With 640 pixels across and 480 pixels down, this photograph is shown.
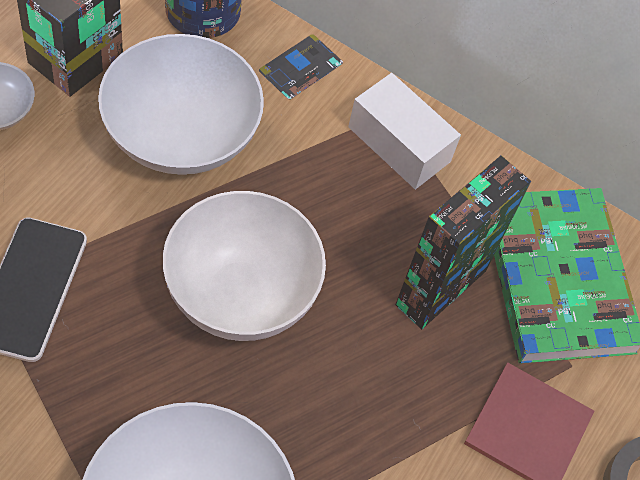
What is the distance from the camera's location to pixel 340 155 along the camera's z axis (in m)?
1.282

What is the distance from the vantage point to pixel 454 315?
3.939ft

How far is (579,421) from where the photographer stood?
1.148m

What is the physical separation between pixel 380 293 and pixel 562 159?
21.14 inches

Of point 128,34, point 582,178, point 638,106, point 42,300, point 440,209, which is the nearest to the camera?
point 440,209

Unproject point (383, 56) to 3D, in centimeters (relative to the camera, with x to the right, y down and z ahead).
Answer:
(9.2, -26.7, 169.5)

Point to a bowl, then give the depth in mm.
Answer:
(243, 265), 1197 mm

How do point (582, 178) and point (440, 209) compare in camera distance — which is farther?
point (582, 178)

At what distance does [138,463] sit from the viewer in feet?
3.498

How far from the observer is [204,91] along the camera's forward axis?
4.247 ft

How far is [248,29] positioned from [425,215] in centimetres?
31.1

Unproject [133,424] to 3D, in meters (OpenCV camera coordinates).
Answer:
(-0.167, 0.165, 1.044)

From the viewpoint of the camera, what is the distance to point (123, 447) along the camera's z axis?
105.1 centimetres

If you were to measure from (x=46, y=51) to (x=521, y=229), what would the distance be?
0.540 meters

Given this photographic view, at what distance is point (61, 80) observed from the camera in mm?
1268

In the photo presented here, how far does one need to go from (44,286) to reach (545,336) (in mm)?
503

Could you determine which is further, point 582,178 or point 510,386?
point 582,178

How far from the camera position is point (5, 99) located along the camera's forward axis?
126.8 centimetres
